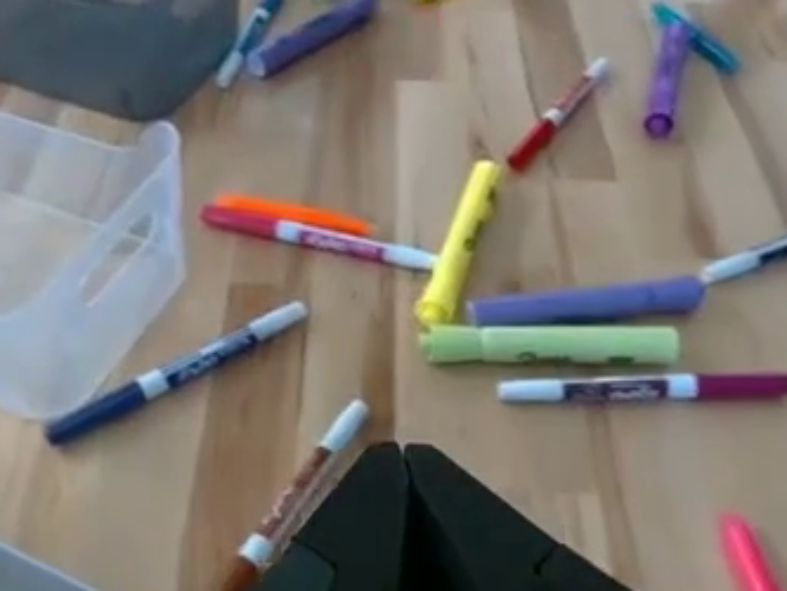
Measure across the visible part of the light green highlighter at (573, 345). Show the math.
Physical size ≈ 12.1 cm
Edges: (421, 345), (679, 345)
Size in the image = 679 − 421 = 258 px
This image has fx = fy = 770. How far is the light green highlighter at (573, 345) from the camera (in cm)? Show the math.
Distance from the camera = focal length × physical size / size in the image = 770 × 12.1 / 258 = 36.1 cm
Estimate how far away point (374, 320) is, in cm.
39.0
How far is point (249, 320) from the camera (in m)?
0.391
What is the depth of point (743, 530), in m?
0.312
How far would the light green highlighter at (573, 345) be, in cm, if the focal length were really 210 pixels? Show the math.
Distance from the camera = focal length × physical size / size in the image = 210 × 12.1 / 258 = 9.8 cm
